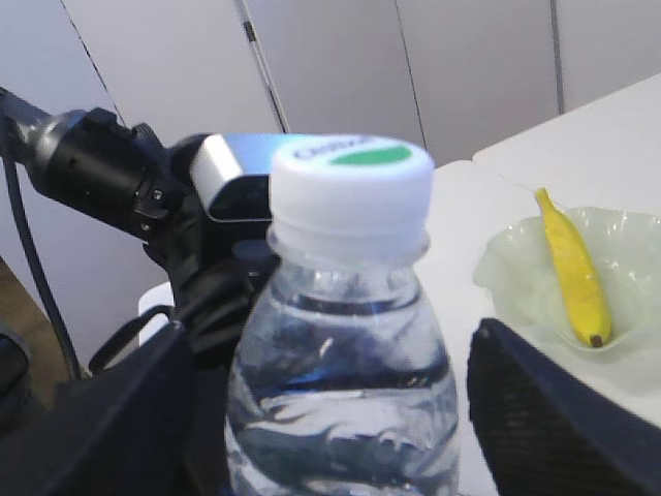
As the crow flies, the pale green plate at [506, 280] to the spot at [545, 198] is 4.2 inches.
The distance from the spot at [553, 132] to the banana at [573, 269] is 18.3 inches.
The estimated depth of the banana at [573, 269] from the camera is 21.9 inches.
